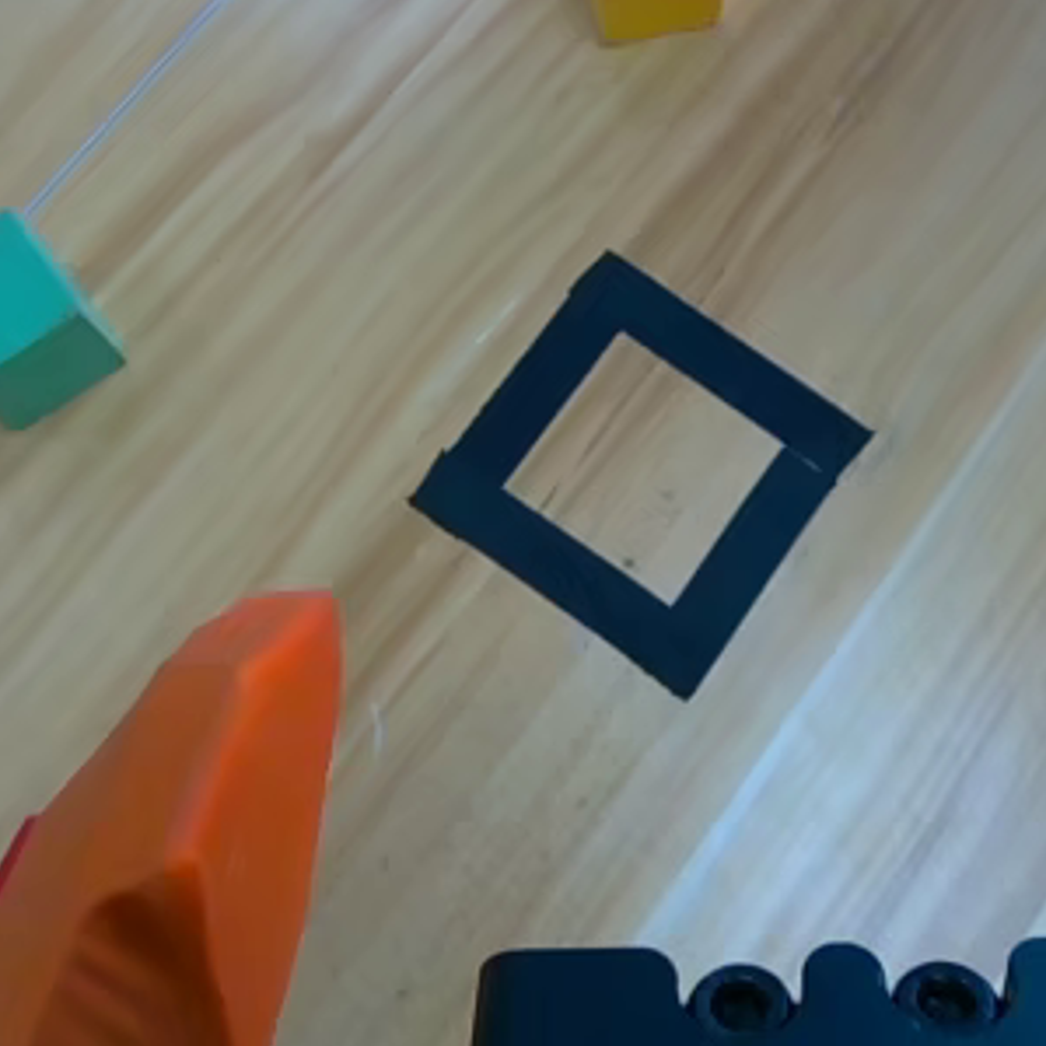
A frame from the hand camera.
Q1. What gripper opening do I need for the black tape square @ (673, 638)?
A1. My estimate is 10.1 centimetres.

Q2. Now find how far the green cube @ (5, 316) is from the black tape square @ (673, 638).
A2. About 20.9 centimetres, straight-line.

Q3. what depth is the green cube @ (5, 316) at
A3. It's 38.0 centimetres away.

